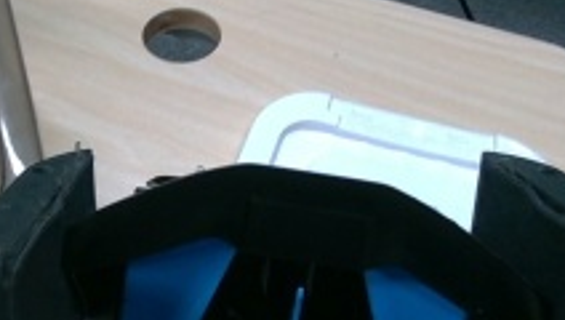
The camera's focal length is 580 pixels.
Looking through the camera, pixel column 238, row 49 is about 35.7 cm away.
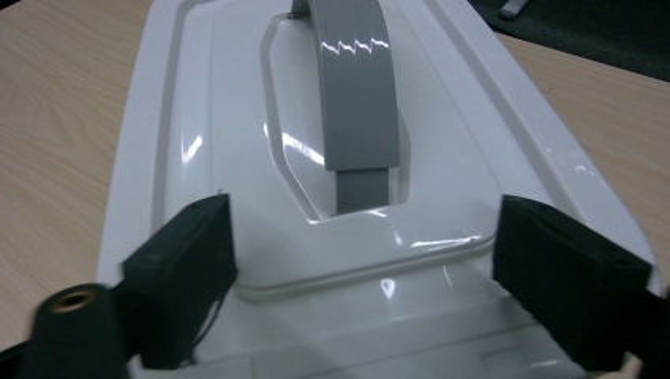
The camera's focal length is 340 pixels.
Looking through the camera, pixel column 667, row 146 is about 28.8 cm away.
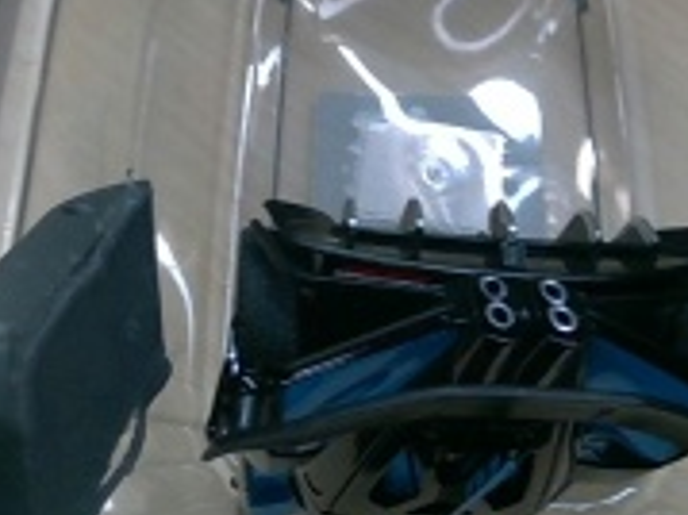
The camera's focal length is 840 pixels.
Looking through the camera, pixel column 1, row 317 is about 6.8 cm away.
